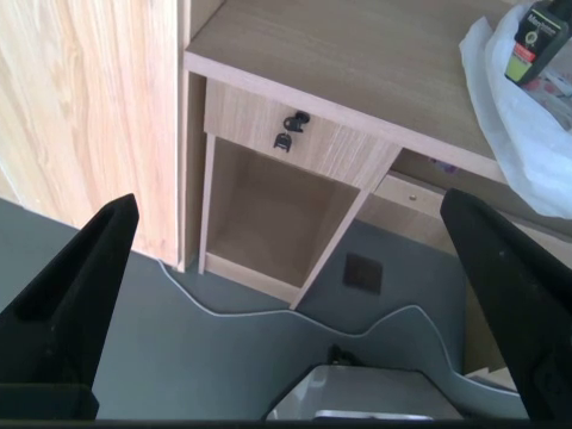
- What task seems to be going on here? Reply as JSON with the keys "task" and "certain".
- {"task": "possibly approaching a wooden desk to handle its drawer or the items on top", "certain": false}
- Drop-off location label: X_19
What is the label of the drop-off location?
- X_19
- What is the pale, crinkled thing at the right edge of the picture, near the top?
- It looks like a white plastic bag with some items in or on it.
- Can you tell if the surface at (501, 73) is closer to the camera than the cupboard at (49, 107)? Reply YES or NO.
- YES
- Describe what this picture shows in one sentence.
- A gripper camera looks down at a wooden desk with a drawer and an open shelf, a white plastic bag on top, and a cable running across a grey floor.
